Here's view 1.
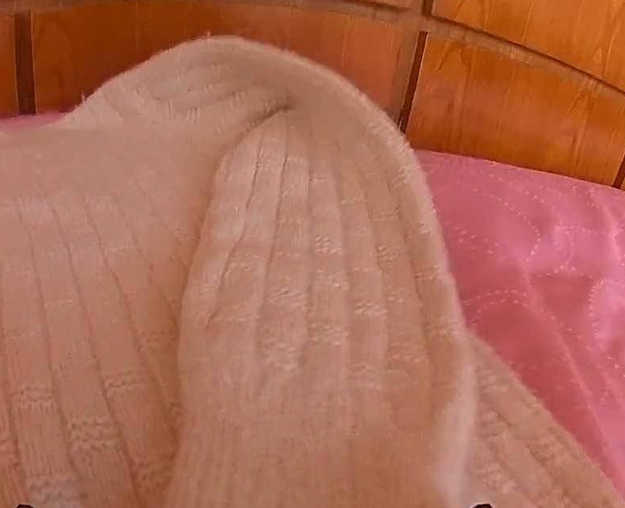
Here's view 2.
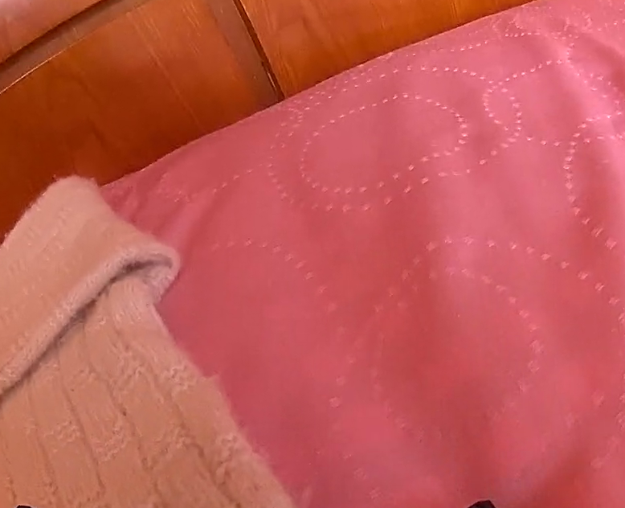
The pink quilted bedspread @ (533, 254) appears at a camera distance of 177 millimetres.
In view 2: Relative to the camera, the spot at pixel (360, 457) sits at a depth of 133 millimetres.
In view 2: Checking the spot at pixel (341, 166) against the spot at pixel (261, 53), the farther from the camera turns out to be the spot at pixel (261, 53).
